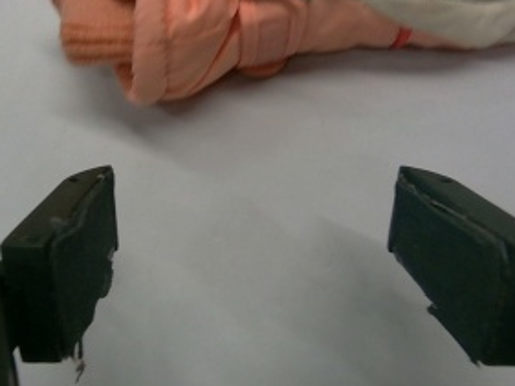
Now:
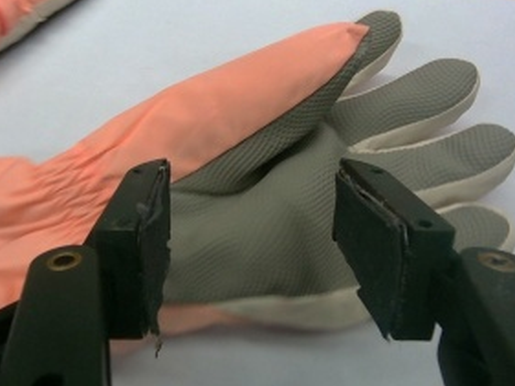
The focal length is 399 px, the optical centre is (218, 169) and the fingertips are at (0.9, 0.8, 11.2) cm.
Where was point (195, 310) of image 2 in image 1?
[343, 0]
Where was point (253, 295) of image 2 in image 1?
out of view
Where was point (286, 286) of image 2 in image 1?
out of view
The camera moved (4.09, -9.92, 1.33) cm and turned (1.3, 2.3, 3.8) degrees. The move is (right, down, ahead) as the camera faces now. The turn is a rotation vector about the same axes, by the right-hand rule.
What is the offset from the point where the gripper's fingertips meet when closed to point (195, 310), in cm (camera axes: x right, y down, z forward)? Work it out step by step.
In image 1: (343, 0)
Lens distortion: small
Without the rotation = (343, 0) rotated by (-1.3, -2.3, -3.8) degrees = (314, 5)
Disparity in y = 5 - 310 = -305 px
Pixels from centre = 5 - 169 = -164 px
Depth = (focal length · move down - pixels from centre · move ahead) / disparity = (399 · (-9.92) - (-164) · 1.33) / (-305) = (-3958.08 - (-218.12)) / (-305) = -3739.96 / (-305) = 12.3 cm
Right of the camera = (x - centre x) · depth / focal length = (195 - 218) · 12.3 / 399 = -0.7 cm
Down from the camera = (y - centre y) · depth / focal length = (310 - 169) · 12.3 / 399 = 4.3 cm
Offset = (right, down, depth) - fingertips = (-0.7, 4.3, 12.3) - (0.9, 0.8, 11.2) = (-1.6, 3.5, 1.1) cm
Is that point where the fingertips would close? no
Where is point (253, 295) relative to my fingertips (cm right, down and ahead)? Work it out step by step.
In image 1: out of view, so can't triangulate
Depth ≈ 12.1 cm
Right of the camera = (x - centre x) · depth / focal length = (253 - 218) · 12.1 / 399 = 1.1 cm
Down from the camera = (y - centre y) · depth / focal length = (295 - 169) · 12.1 / 399 = 3.8 cm
Offset = (right, down, depth) - fingertips = (1.1, 3.8, 12.1) - (0.9, 0.8, 11.2) = (0.2, 3.0, 0.9) cm
Is that point where the fingertips would close? no
